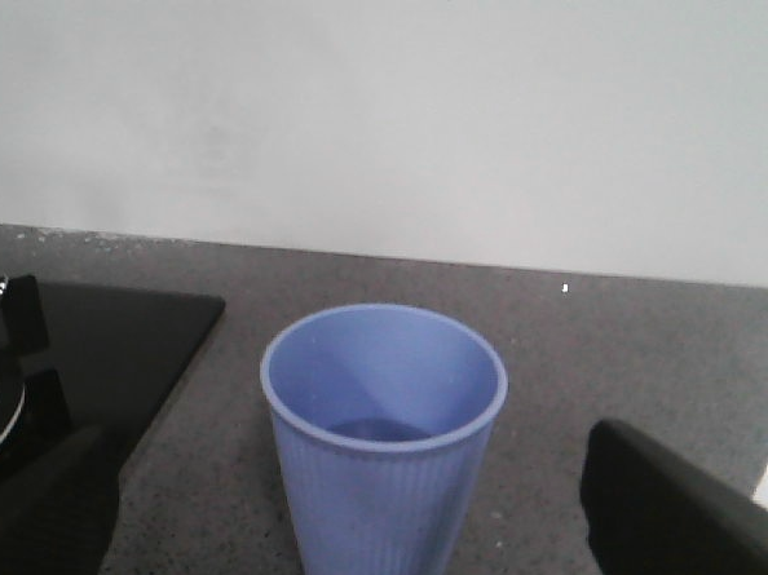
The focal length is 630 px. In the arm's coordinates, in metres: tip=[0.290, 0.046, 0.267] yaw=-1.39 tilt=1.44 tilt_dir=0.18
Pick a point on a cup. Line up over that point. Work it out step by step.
Cup: at (384, 393)
Spot straight below the gripper: below the image
Offset right in the image: about 0.010 m
Offset up in the image: about 0.124 m
Image right, in the arm's axes = (cos(yaw), sin(yaw)) = (cos(-1.39), sin(-1.39)) = (0.180, -0.984)
Image up, in the arm's axes = (-sin(yaw), cos(yaw)) = (0.984, 0.180)
Move = offset right * image right + offset up * image up = 0.010 * (0.180, -0.984) + 0.124 * (0.984, 0.180) = (0.124, 0.012) m
Goal = tip + move = (0.290, 0.046) + (0.124, 0.012) = (0.414, 0.058) m
Length of the move = sqrt(0.124^2 + 0.012^2) = 0.125 m
Lined up before moving (within 0.02 m)? 0.125 >= 0.02, so no
